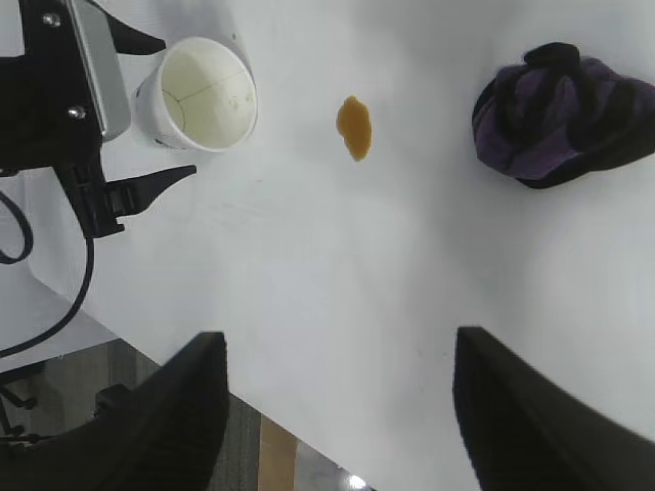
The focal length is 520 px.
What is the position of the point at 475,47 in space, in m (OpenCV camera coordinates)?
(0.087, -0.113, 0.319)

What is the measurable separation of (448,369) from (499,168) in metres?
0.139

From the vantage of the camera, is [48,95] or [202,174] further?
[202,174]

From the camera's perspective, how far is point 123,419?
82mm

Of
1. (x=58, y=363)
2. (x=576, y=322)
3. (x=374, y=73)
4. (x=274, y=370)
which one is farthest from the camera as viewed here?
(x=58, y=363)

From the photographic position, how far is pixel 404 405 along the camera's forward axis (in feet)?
1.201

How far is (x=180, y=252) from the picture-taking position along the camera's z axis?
0.510 m

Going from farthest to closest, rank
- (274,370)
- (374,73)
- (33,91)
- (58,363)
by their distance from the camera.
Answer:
(58,363) > (274,370) > (374,73) > (33,91)

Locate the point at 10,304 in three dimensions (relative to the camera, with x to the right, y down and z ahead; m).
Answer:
(-0.496, 0.109, 0.821)

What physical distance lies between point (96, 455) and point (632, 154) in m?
0.268

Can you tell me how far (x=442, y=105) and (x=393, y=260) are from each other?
0.354 ft

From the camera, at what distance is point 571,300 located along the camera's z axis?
0.971 ft

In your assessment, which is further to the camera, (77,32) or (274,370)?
(274,370)

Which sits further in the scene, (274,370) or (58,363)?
(58,363)

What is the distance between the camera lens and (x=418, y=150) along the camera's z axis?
1.138 ft

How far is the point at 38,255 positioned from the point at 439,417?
0.584 m

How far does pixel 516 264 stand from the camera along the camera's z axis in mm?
313

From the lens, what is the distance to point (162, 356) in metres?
0.541

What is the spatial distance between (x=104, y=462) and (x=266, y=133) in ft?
1.240

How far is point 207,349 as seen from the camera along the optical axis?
0.348ft

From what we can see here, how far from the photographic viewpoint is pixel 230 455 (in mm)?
1717

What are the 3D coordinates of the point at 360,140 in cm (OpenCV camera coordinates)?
(2.1, -6.6, 37.2)

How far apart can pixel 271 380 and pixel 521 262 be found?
236 millimetres
